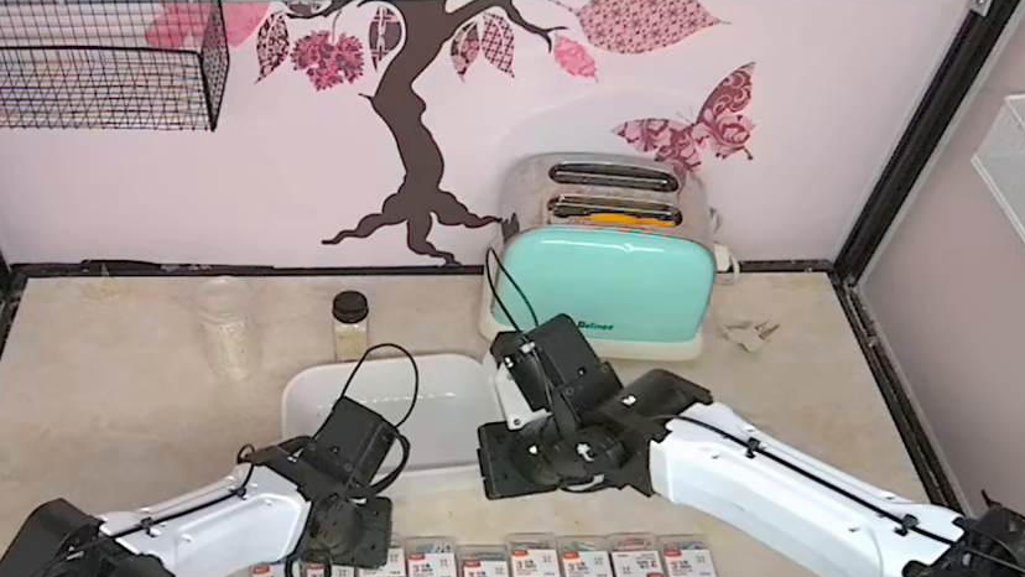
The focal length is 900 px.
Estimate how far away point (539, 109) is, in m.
1.098
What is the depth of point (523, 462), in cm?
76.6
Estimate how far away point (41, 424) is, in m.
1.083
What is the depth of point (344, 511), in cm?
72.8
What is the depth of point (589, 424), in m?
0.642
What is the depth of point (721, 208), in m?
1.196
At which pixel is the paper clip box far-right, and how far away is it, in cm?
(535, 557), 93.6 cm
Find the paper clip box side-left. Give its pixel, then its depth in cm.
(485, 575), 92.1 cm
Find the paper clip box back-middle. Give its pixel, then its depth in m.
(639, 565), 0.932 m
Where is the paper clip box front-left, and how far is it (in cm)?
(431, 562), 93.3 cm
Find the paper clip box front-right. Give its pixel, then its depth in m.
(692, 575), 0.925 m
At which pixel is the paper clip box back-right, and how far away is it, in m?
(587, 561), 0.935 m
